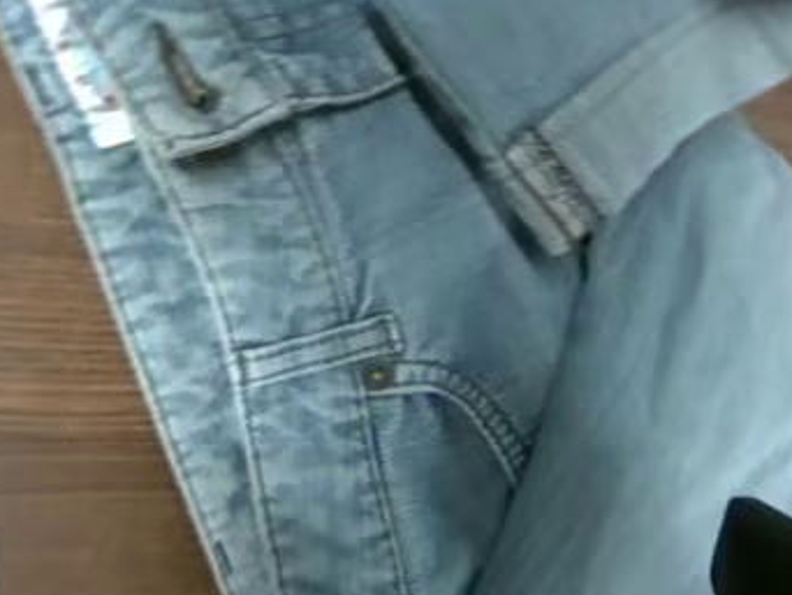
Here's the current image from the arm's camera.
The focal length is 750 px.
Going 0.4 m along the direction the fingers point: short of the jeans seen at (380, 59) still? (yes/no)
No

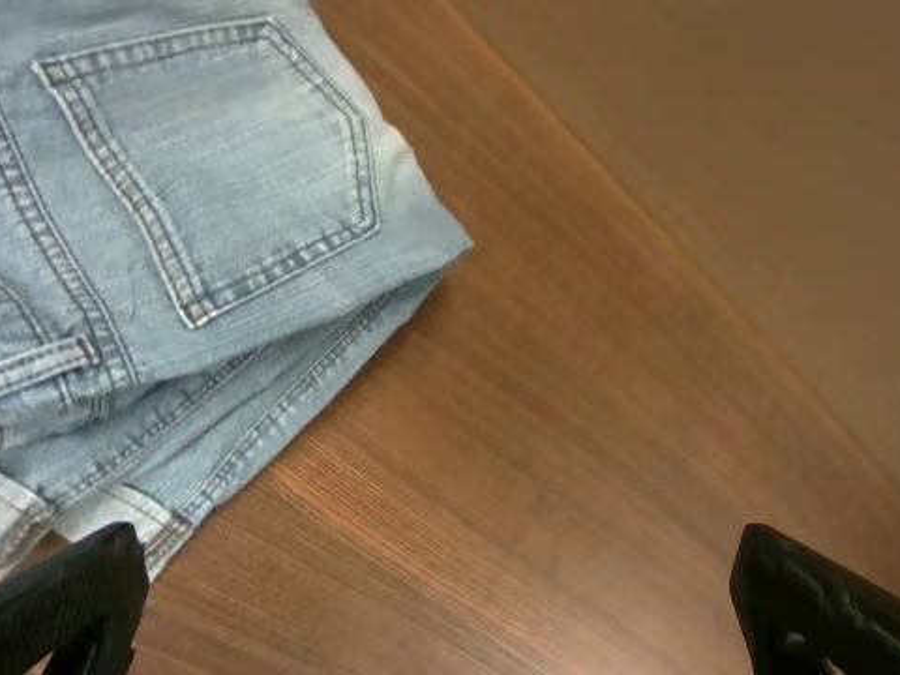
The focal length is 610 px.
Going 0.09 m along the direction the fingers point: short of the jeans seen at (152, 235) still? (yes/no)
Yes

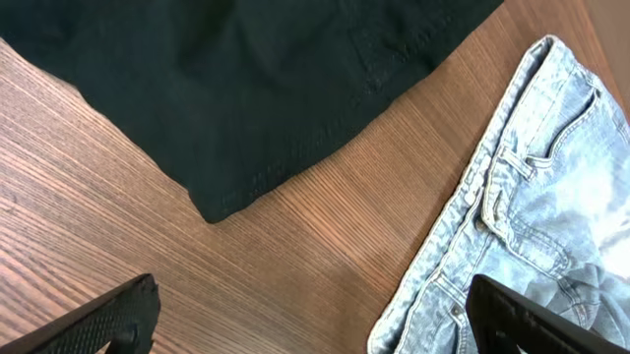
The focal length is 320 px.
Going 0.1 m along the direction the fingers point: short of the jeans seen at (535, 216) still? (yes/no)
Yes

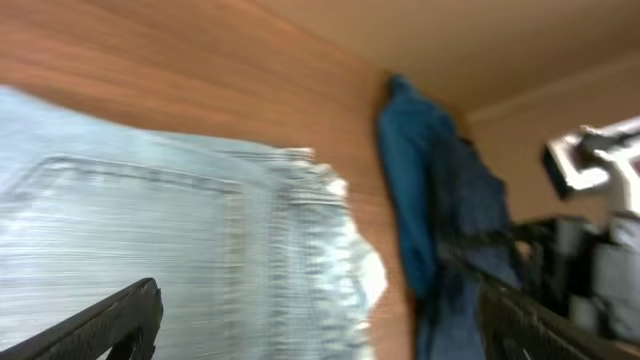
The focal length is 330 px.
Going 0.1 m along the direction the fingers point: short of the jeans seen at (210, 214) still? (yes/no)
Yes

